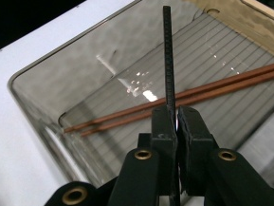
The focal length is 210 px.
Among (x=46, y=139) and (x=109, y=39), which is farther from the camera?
(x=109, y=39)

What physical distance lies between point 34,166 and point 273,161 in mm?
231

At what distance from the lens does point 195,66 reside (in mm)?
241

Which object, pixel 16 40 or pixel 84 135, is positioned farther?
pixel 16 40

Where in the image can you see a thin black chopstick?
[169, 53]

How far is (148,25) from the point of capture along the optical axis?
23.1cm

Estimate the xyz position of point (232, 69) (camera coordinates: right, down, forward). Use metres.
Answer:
(0.111, -0.038, 0.231)

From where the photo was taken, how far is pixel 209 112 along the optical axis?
21.1 cm

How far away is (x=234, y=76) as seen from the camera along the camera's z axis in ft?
0.72

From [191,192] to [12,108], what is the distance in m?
0.24

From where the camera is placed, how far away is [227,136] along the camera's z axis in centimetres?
19.5

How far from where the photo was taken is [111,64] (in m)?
0.23

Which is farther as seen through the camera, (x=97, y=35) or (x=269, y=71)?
(x=269, y=71)

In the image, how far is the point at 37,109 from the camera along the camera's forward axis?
0.19 m

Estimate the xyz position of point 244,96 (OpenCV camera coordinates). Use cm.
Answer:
(11.6, -0.7, 21.3)

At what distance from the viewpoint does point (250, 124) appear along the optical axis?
197mm

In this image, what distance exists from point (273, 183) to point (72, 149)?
18.8 centimetres

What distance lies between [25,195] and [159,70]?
0.19 m
